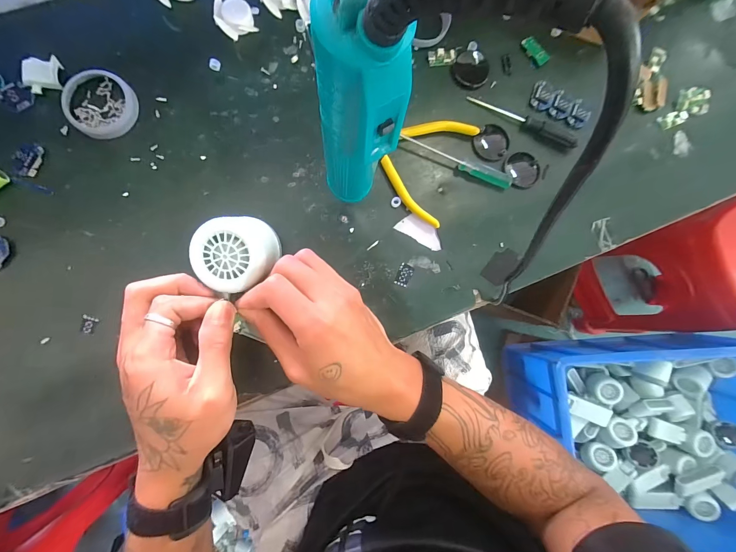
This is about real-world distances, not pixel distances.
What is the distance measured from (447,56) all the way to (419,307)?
25.6cm

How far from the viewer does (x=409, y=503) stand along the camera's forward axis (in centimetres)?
35.2

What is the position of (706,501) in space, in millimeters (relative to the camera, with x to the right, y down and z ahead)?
(761, 508, 739)

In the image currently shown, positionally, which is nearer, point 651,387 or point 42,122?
point 42,122

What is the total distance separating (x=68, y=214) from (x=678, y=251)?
1152 millimetres

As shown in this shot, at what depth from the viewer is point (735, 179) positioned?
1.551 ft

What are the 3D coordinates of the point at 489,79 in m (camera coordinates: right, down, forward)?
(0.125, -0.203, 0.340)

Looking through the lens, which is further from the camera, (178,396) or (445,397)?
(445,397)

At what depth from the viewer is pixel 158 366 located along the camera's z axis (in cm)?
22.0

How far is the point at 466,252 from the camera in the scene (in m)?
0.325

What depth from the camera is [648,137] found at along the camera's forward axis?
35.5 cm

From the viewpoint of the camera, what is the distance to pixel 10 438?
0.922 ft

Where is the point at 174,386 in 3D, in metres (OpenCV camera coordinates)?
(-0.132, 0.076, 0.225)

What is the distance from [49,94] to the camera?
0.291 m

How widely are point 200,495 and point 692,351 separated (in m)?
1.046

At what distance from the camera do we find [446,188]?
324 mm

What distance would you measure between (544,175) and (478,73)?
0.404 ft

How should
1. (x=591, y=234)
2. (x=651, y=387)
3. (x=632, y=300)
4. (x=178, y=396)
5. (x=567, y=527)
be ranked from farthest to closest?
(x=632, y=300)
(x=651, y=387)
(x=591, y=234)
(x=567, y=527)
(x=178, y=396)

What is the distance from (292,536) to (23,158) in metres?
0.490

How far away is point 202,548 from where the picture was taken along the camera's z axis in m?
0.267

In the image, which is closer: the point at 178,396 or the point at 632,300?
the point at 178,396

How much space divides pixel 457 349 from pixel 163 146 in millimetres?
462

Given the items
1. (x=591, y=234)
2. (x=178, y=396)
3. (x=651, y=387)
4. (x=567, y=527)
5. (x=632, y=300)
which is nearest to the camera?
(x=178, y=396)
